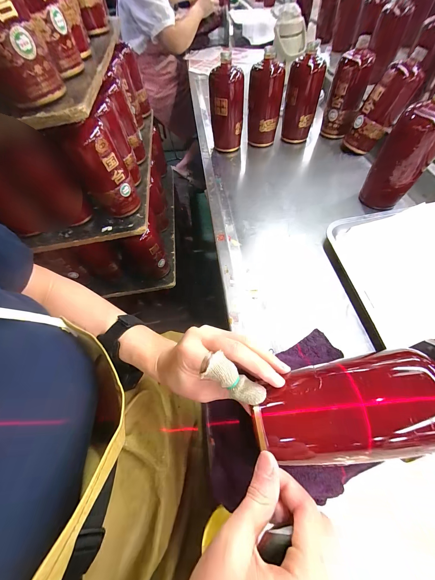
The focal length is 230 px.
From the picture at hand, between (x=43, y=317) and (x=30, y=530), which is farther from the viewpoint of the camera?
(x=43, y=317)

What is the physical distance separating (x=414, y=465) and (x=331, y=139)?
0.765 meters

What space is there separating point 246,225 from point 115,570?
0.516 m

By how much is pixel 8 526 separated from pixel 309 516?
0.596 ft

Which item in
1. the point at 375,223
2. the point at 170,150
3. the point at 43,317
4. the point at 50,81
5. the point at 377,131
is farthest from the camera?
the point at 170,150

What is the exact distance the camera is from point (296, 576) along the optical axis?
0.134 metres

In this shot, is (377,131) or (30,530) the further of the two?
(377,131)

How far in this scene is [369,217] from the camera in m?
0.435

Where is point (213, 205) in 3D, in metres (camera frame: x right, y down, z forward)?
(-0.009, -0.186, 0.507)

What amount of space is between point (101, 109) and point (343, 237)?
1.680 feet

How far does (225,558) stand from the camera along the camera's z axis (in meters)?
0.144

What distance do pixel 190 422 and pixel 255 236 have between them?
1.143 ft

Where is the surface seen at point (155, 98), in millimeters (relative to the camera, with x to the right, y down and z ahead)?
(-351, -1083, 1292)

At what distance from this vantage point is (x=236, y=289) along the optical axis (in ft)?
1.281

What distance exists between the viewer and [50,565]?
11.3 centimetres

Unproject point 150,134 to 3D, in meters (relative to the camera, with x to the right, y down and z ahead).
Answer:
(-0.209, -0.485, 0.716)

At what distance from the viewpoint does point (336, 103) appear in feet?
1.974

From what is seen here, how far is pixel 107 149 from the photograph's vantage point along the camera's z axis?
387 mm

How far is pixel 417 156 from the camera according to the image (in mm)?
399

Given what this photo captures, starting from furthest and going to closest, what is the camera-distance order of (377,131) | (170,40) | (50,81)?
(170,40) → (377,131) → (50,81)

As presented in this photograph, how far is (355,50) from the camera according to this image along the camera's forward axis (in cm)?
54.2

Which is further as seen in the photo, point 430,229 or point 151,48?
point 151,48

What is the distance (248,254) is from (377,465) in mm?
340
